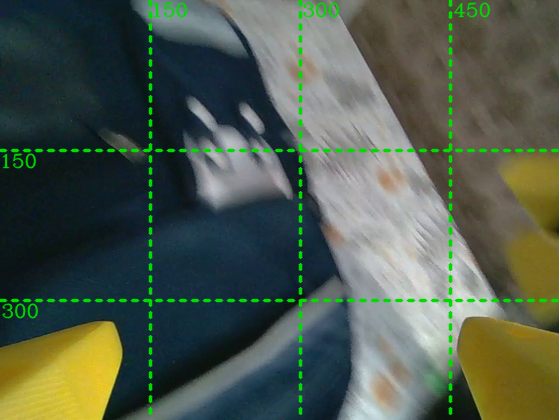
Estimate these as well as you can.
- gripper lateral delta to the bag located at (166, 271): left: 77 millimeters
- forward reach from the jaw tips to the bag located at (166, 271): 110 millimeters
